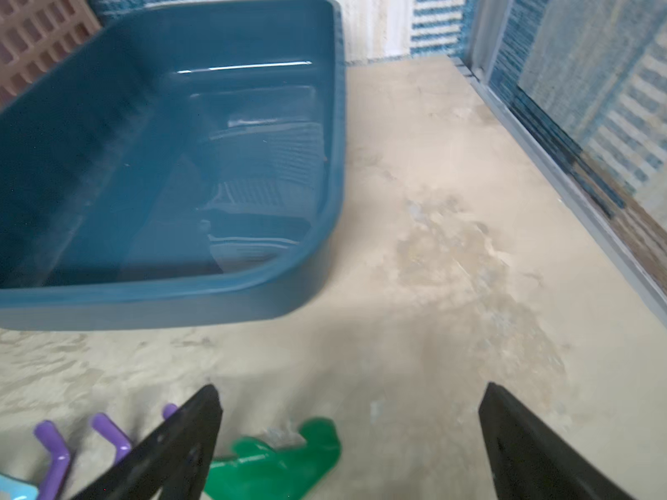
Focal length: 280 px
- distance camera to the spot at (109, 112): 12 inches.
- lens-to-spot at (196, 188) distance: 10 inches.
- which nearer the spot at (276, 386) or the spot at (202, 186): The spot at (276, 386).
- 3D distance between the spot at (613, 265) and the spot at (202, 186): 13 inches.
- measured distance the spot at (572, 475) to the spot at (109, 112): 16 inches.
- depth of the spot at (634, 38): 8 inches.
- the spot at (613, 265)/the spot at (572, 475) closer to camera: The spot at (572, 475).
